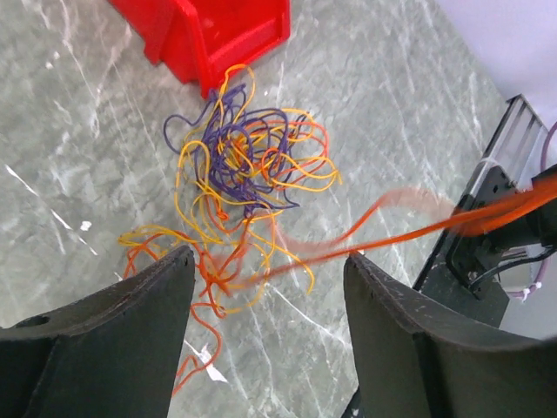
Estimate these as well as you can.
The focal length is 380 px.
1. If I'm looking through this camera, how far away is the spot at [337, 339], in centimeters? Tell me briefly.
In this image, the depth of the spot at [337, 339] is roughly 33.5 centimeters.
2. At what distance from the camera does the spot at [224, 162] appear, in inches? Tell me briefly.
The spot at [224, 162] appears at a camera distance of 11.8 inches.
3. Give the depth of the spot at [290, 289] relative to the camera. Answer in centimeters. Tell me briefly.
From the viewpoint of this photo, the spot at [290, 289] is 32.5 centimeters away.
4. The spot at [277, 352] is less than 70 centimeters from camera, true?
yes
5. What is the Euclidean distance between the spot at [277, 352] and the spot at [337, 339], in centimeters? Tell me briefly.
The estimated distance from the spot at [337, 339] to the spot at [277, 352] is 6.2 centimeters.
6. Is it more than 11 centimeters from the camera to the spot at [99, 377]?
no
